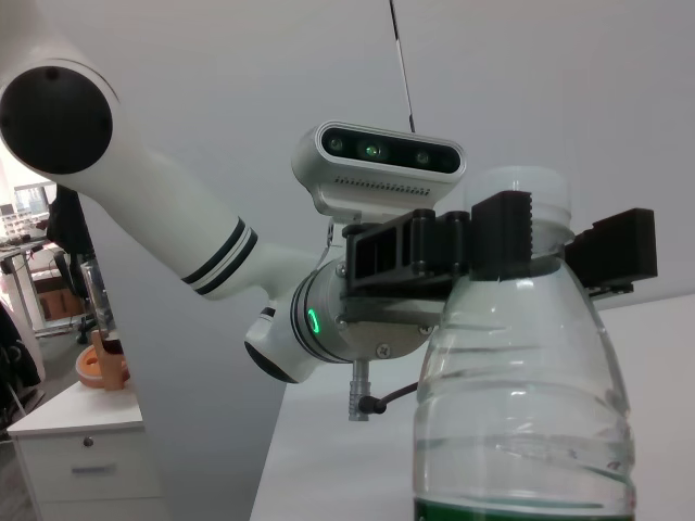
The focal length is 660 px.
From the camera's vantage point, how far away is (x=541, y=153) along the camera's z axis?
0.759 metres

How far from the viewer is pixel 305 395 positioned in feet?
2.286

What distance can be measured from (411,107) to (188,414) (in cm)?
46.7

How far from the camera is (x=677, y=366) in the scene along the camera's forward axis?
0.602 m

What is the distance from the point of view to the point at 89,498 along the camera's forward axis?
1.381 meters

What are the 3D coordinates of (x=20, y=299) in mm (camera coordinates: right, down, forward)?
(-1874, 207, 3719)

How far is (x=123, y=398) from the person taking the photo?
4.705 ft

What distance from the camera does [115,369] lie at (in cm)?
144.9

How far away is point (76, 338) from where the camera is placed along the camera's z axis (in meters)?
3.872

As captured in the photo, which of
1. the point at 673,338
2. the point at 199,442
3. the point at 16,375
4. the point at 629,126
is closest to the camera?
the point at 673,338

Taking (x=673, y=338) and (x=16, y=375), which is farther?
(x=16, y=375)

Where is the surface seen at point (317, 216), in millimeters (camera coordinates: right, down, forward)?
(-44, -54, 782)

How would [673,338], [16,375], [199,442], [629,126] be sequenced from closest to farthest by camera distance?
[673,338] → [629,126] → [199,442] → [16,375]

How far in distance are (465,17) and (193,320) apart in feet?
1.553

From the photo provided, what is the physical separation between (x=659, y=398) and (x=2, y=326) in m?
3.129

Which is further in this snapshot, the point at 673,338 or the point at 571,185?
the point at 571,185

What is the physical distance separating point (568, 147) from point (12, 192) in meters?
4.167

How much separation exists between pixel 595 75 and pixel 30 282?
393.9 centimetres

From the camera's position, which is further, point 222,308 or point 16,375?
point 16,375

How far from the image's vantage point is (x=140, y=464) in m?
1.326

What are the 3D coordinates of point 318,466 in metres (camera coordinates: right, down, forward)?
(-0.030, 0.168, 0.541)

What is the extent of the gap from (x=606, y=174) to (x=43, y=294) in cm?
406.8

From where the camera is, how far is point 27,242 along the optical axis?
12.946ft
